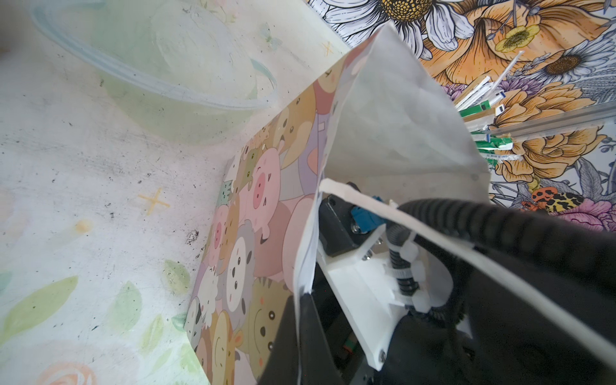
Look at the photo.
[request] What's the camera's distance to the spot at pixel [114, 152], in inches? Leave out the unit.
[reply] 9.0
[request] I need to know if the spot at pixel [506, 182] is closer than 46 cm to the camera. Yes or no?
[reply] No.
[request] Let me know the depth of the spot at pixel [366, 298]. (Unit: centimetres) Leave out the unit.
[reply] 13.0
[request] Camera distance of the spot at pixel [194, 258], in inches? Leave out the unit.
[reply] 10.4
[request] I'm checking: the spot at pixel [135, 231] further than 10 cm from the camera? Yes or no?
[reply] Yes.
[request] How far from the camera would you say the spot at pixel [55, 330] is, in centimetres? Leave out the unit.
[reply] 19.4
